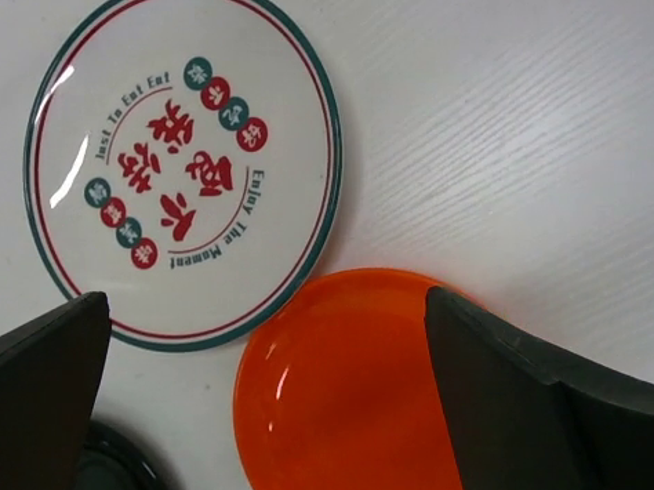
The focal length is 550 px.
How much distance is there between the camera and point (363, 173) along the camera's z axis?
0.271 metres

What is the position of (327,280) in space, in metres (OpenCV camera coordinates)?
(0.000, 0.017, 0.269)

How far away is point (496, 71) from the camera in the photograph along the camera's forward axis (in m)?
0.251

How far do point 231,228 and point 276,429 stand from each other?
0.108 meters

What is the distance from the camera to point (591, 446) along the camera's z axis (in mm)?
71

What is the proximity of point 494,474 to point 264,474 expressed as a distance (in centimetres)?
20.6

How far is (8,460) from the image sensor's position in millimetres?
91

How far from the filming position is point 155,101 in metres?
0.307

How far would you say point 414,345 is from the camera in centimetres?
26.2

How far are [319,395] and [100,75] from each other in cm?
22.8

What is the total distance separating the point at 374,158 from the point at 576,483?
0.683ft

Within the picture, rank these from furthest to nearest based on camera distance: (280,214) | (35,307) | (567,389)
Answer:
(35,307) → (280,214) → (567,389)

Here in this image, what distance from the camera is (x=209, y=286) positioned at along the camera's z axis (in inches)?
11.79

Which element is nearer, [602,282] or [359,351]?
[602,282]

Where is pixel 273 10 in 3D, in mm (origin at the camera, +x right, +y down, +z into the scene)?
(-28, -124, 283)

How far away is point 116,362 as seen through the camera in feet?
1.054

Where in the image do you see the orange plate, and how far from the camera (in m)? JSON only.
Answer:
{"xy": [381, 427], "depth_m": 0.268}

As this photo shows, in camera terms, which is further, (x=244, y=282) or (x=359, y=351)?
(x=244, y=282)
